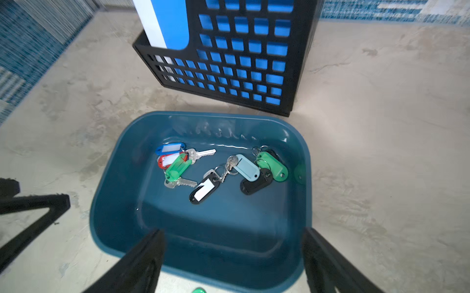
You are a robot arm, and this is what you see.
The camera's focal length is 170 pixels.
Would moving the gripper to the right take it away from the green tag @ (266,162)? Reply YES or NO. NO
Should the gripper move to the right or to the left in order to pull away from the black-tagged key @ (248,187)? left
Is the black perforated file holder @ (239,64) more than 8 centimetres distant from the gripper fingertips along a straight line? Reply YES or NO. YES
